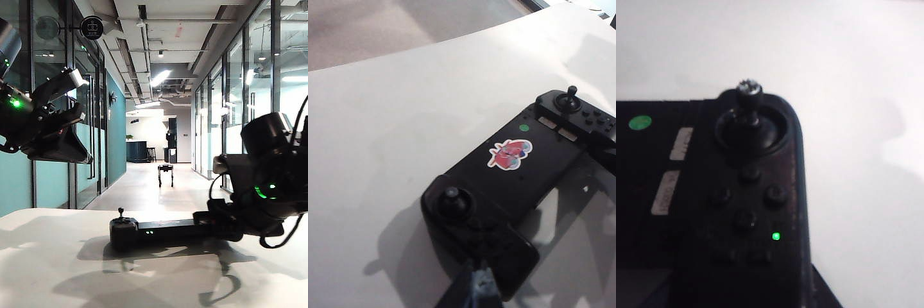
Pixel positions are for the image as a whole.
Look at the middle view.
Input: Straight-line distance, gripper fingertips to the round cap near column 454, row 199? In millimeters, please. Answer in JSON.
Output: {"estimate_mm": 133}
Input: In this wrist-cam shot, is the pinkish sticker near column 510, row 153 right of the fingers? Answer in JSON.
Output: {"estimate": true}
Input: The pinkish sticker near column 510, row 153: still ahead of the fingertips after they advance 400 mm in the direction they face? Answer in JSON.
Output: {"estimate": false}
